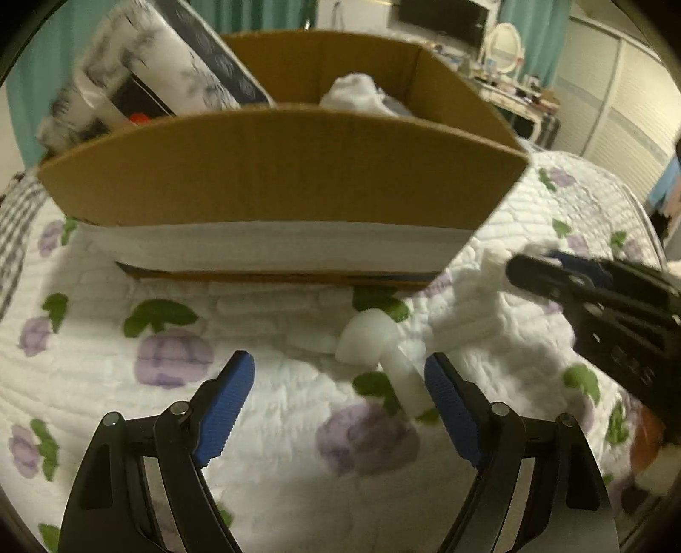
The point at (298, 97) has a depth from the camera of 197mm.
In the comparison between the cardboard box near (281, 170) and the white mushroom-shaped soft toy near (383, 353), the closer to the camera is the cardboard box.
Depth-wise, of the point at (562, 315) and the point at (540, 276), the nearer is the point at (540, 276).
